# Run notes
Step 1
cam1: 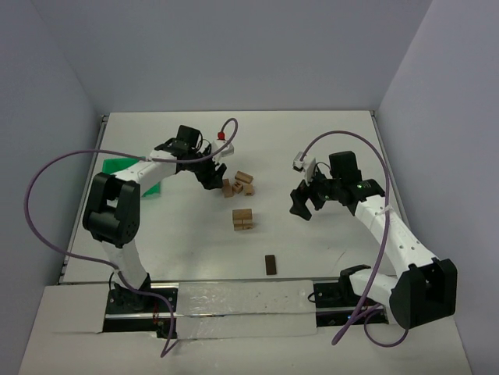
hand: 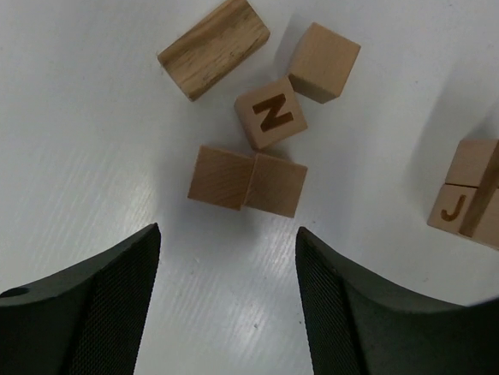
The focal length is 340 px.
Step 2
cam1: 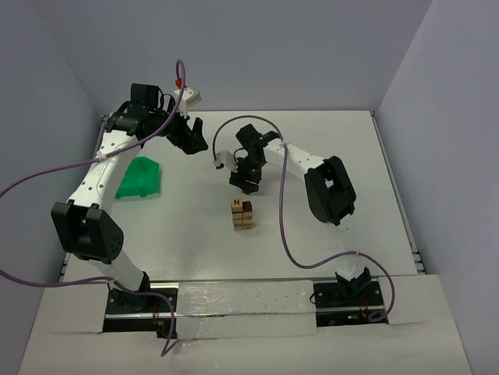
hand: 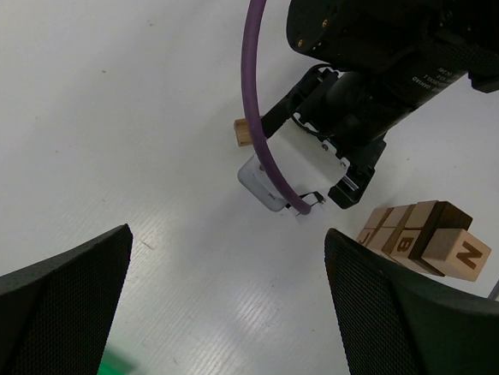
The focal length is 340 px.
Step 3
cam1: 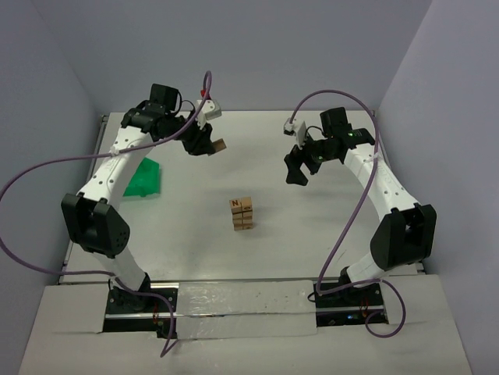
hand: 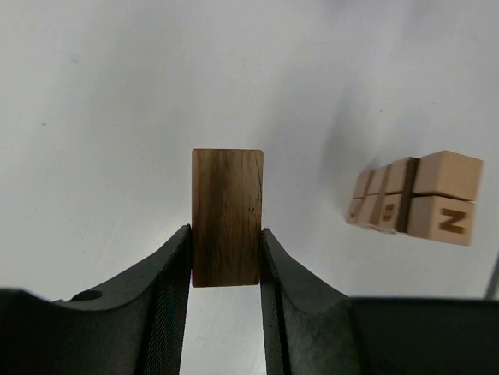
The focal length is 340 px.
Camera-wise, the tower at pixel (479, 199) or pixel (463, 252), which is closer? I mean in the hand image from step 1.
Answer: The tower at pixel (479, 199)
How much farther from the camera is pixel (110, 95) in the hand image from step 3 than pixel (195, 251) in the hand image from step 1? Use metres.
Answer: 0.170 m
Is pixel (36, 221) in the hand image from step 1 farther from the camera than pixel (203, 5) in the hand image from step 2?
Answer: Nope
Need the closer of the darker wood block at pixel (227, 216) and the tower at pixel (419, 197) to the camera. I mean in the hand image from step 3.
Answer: The darker wood block
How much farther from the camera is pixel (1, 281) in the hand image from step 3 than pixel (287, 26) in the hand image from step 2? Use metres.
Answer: 0.158 m
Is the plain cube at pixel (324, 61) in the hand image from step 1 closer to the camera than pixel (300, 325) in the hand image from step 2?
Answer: Yep
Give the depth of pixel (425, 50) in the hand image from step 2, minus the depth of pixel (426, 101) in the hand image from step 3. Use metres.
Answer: -0.230 m
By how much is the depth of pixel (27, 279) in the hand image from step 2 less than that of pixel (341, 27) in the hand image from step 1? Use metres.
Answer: 0.126 m
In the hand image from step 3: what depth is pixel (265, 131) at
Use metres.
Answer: Approx. 0.392 m
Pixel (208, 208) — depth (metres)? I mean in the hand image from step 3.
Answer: Approx. 0.137 m
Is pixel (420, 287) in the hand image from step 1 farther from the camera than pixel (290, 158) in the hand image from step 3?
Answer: Nope
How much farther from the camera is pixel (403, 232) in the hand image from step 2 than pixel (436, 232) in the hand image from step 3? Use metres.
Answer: 0.100 m
